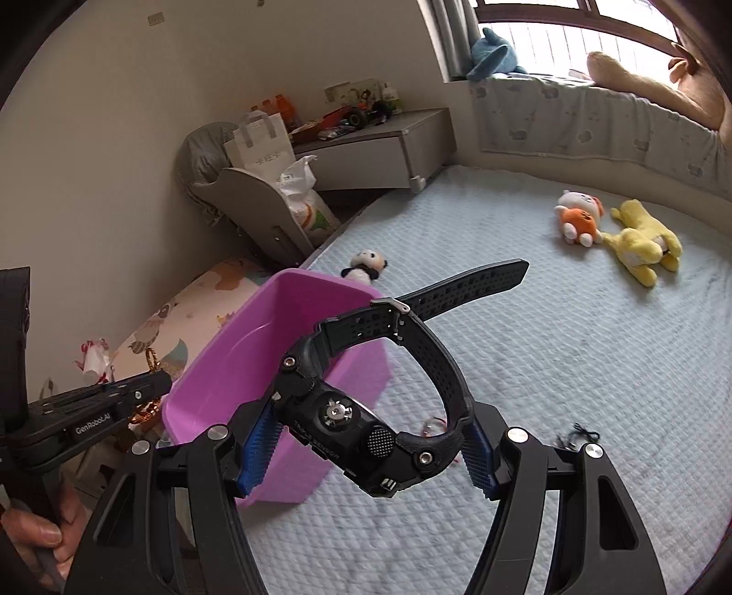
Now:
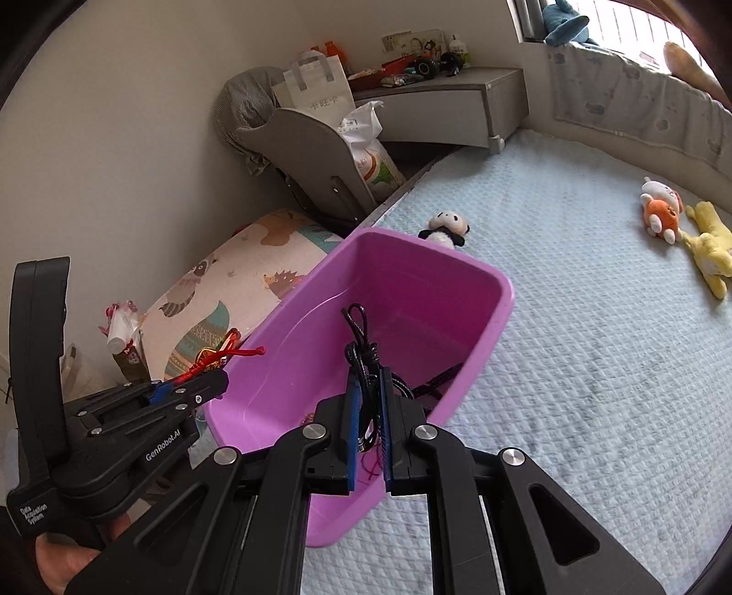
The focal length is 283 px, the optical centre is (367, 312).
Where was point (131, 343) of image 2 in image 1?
[104, 377]
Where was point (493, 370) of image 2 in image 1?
[401, 379]
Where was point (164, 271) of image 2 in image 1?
[132, 314]
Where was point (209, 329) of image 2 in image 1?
[171, 363]
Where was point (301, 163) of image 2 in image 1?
[247, 215]
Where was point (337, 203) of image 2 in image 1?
[280, 250]
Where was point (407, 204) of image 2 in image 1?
[336, 247]
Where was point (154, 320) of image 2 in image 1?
[124, 356]
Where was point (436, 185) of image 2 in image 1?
[364, 227]
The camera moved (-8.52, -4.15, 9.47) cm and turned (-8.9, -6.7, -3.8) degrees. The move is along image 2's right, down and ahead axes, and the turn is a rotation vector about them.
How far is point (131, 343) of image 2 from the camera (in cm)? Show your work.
In image 1: (104, 377)
Lens distortion: too large to triangulate
Depth by eye ≈ 64.0 cm
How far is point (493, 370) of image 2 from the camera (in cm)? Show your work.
In image 1: (401, 379)
Lens distortion: too large to triangulate
Depth by eye ≈ 40.8 cm
